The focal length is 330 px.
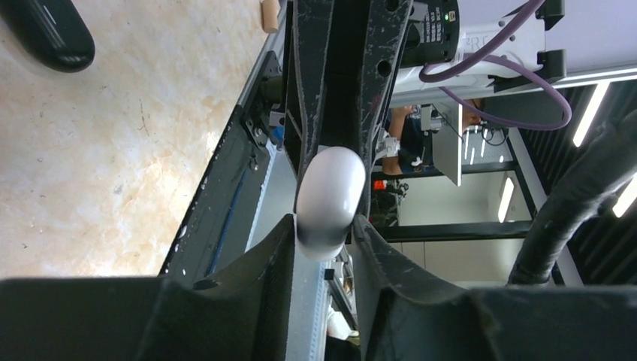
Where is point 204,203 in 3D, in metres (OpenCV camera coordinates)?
(-0.133, 0.025, 0.361)

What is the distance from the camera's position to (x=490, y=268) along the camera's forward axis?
401.6cm

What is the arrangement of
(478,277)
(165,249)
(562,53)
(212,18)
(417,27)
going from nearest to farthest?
(417,27)
(165,249)
(562,53)
(212,18)
(478,277)

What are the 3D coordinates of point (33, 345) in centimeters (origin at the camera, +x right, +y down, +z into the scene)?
(-2.7, 1.5, 2.9)

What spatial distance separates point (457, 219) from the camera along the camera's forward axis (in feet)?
14.421

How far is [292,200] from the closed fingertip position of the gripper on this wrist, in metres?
0.491

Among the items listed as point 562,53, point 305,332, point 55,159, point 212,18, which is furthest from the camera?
point 305,332

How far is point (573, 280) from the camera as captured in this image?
3577mm

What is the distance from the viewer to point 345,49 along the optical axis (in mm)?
177

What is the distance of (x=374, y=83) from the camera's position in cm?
17.1

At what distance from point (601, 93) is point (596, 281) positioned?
1889mm

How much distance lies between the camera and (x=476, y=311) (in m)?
0.032

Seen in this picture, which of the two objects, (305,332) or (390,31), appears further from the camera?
(305,332)

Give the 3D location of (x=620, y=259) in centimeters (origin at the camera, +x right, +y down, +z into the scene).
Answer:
(271.4, 72.4, 293.4)

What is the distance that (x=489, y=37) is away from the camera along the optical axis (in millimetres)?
342

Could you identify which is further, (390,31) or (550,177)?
(550,177)

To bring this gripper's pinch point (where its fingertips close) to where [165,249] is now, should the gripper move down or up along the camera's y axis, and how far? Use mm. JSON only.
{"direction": "down", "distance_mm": 44}

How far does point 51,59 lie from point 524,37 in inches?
16.50

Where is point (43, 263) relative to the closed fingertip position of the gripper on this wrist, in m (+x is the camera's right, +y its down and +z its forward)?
(-0.173, 0.032, 0.049)

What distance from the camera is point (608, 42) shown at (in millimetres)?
707

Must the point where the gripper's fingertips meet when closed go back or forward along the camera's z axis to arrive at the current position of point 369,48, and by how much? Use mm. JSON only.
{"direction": "forward", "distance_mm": 22}

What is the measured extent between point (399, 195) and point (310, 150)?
5.423m

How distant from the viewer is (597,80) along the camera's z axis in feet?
2.466

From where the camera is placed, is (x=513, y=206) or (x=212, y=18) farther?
(x=513, y=206)

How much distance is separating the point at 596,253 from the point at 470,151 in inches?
86.16

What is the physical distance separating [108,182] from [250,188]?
22.7cm

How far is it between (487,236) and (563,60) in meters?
4.233
